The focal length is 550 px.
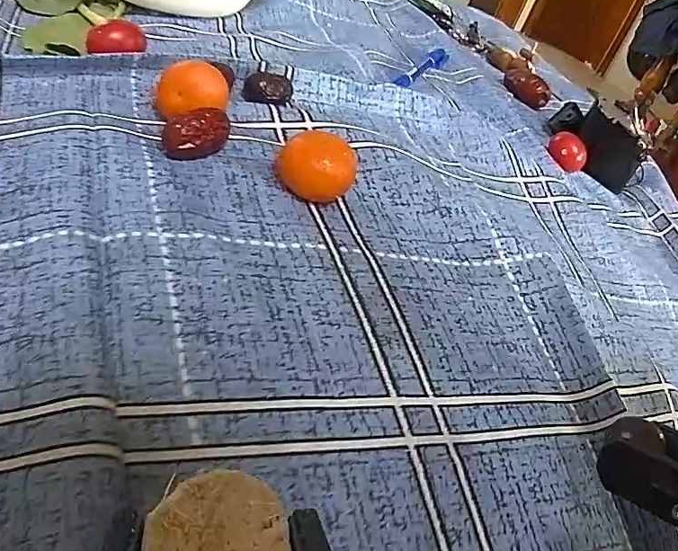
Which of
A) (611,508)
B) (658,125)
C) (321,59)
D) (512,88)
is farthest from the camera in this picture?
(658,125)

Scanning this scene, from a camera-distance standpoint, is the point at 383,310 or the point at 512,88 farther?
the point at 512,88

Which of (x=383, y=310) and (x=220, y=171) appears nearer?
(x=383, y=310)

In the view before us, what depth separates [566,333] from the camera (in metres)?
0.239

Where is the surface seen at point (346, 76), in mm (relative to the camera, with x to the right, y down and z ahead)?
(10, -128, 340)

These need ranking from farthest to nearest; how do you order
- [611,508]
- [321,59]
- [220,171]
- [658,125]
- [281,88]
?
[658,125], [321,59], [281,88], [220,171], [611,508]

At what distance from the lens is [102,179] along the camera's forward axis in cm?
20.7

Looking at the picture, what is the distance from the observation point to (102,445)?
5.23 inches

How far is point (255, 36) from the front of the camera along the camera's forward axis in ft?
1.164

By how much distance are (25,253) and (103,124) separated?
8.9 cm

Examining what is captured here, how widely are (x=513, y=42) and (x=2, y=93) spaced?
22.18 inches

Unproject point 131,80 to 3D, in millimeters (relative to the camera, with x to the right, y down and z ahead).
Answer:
(-104, -108, 268)

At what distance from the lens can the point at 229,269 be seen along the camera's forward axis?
0.196 meters

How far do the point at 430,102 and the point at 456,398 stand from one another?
21.7 cm

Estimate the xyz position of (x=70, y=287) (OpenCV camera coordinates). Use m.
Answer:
(-0.087, 0.002, 0.166)

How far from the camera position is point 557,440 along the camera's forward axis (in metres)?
0.200

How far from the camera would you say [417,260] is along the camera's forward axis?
0.243 metres

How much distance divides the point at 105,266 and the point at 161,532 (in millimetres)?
112

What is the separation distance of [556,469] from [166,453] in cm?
14.3

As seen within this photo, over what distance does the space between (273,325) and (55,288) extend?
0.075 meters

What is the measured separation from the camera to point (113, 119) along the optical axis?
0.787ft

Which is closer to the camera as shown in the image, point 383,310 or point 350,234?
point 383,310

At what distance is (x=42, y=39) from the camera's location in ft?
0.911
